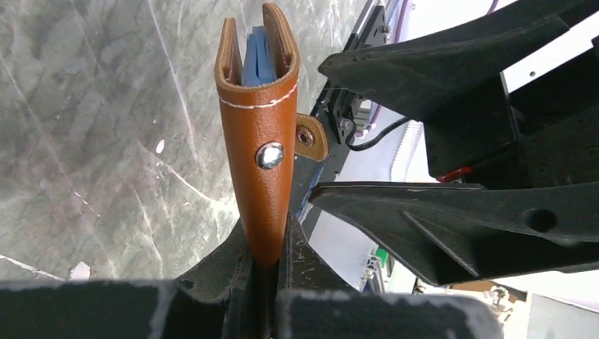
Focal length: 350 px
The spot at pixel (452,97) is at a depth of 19.4 cm.
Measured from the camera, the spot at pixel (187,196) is 23.1 cm away.
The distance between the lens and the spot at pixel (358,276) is 74.3 cm.
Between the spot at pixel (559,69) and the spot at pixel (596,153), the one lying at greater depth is the spot at pixel (559,69).
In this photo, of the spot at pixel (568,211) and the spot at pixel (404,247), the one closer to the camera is the spot at pixel (568,211).
